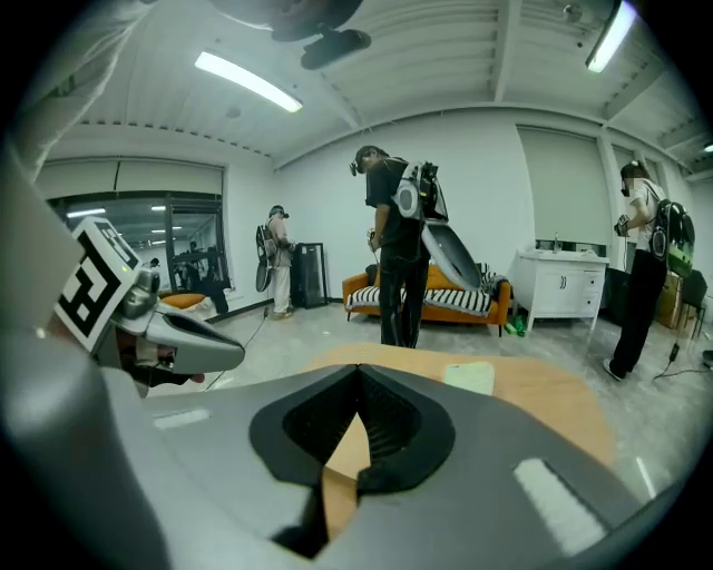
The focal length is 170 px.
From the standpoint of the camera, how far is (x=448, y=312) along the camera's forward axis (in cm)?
142.3

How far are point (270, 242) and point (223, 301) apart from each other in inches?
54.01

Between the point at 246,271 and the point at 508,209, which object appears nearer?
the point at 508,209

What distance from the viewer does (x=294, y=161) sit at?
2.624 meters

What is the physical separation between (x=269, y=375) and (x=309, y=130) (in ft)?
10.805

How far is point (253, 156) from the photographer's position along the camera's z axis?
7.758 ft

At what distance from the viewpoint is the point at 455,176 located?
1.644 meters

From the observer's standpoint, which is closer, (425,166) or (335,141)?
(425,166)

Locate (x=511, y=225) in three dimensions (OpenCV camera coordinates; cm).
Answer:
(174.9, -65.4, 147.2)

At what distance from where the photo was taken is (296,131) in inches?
80.79

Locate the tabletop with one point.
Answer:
(524, 395)

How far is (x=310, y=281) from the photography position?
2.627 metres

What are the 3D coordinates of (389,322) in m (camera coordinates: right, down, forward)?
(0.199, 0.262, 1.073)

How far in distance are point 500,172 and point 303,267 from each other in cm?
293.0

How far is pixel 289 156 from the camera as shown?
2.582m

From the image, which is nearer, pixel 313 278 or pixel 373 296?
pixel 373 296

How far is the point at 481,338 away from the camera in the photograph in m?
1.316

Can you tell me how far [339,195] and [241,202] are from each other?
171.8 cm
